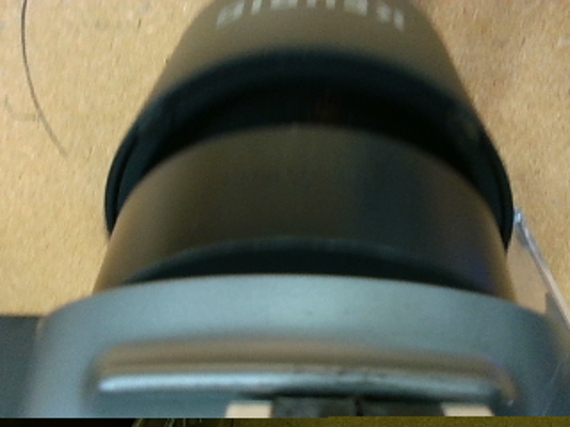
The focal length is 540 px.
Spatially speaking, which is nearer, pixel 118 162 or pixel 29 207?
pixel 118 162

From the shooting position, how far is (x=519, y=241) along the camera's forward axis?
0.944 ft

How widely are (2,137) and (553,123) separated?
45.4cm

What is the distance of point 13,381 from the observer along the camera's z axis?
0.52 metres

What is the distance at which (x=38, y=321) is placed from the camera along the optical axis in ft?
1.93

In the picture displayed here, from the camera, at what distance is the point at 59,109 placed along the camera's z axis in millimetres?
447

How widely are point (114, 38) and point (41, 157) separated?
13.5 centimetres

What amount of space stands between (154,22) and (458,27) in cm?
22.1

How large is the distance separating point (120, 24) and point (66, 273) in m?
0.27

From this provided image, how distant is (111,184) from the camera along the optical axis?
0.15 metres

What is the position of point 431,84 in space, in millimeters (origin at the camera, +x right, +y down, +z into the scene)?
(34, -32, 135)

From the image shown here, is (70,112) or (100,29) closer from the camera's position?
(100,29)

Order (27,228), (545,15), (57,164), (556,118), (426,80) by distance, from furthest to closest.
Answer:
(27,228) > (57,164) > (556,118) > (545,15) > (426,80)

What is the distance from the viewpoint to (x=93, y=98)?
44.0 centimetres

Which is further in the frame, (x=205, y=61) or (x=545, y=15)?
(x=545, y=15)

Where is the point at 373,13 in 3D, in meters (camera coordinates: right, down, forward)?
(0.023, -0.057, 0.156)

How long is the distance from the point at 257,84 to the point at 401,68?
0.04m

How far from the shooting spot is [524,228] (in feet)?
0.97

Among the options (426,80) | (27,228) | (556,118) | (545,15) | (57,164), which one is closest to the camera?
(426,80)

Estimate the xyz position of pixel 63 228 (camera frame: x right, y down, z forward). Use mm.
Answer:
(-220, 15, 521)

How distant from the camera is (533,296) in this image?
258 mm

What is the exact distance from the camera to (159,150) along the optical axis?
0.486 feet

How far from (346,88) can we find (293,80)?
1.4 cm
